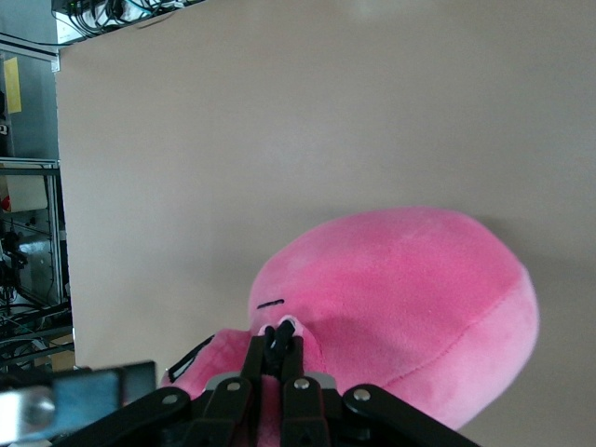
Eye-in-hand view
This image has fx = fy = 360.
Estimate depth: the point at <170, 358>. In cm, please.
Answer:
Depth: 100.6 cm.
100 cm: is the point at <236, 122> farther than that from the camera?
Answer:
nope
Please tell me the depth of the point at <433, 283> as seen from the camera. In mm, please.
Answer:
The point at <433, 283> sits about 182 mm away.
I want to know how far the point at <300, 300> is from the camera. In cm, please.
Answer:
Estimated at 17.2 cm.
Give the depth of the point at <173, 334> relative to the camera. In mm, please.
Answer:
I'd say 985 mm.
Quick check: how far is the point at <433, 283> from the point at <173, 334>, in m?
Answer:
About 0.944 m apart.
